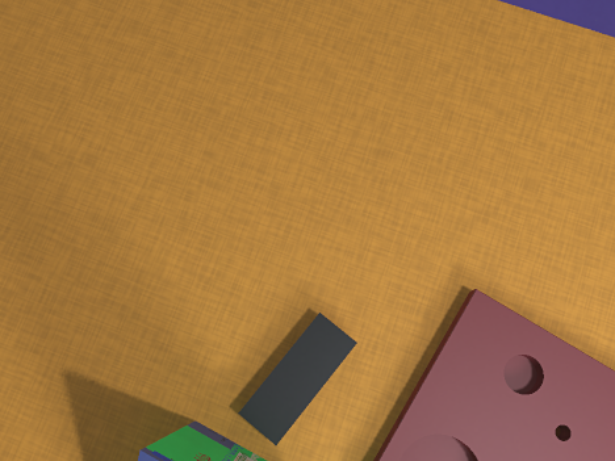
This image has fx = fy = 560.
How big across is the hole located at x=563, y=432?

about 0.9 cm

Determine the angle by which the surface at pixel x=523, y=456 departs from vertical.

about 90 deg

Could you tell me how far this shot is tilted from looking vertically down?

about 14 deg

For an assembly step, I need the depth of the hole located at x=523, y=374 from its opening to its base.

about 1.0 cm

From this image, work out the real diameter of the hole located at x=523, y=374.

about 2.3 cm

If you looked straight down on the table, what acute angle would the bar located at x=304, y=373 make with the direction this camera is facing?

about 34 deg

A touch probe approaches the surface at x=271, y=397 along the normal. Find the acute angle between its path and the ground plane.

about 90 deg

